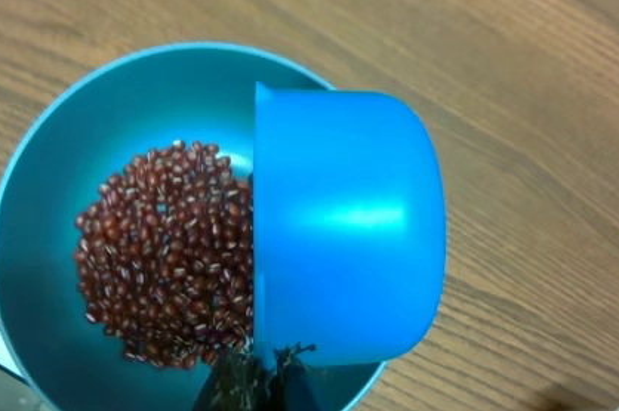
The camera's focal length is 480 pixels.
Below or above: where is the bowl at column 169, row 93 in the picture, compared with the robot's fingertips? Above
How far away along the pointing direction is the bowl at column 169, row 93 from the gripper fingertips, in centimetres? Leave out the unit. 14.9
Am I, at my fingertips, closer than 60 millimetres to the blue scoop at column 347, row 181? Yep
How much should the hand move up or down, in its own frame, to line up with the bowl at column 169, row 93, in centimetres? up 2.5
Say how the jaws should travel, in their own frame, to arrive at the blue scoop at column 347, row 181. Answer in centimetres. right 1.7, up 3.0, forward 3.1
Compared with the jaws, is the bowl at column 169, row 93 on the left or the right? left
